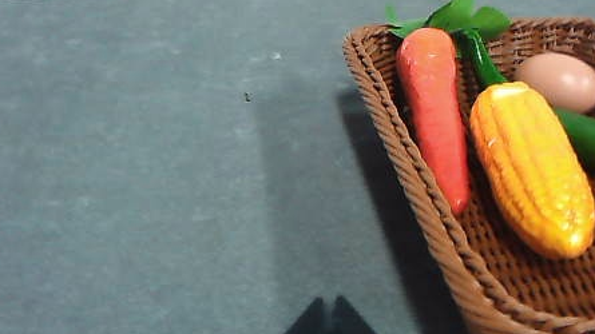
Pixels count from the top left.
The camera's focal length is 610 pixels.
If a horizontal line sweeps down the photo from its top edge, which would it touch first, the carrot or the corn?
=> the carrot
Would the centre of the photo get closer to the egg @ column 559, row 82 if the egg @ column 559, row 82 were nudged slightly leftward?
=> yes
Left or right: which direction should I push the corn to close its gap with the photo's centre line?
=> left
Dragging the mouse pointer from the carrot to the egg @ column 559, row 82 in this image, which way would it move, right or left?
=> right
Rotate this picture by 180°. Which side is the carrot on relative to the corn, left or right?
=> right
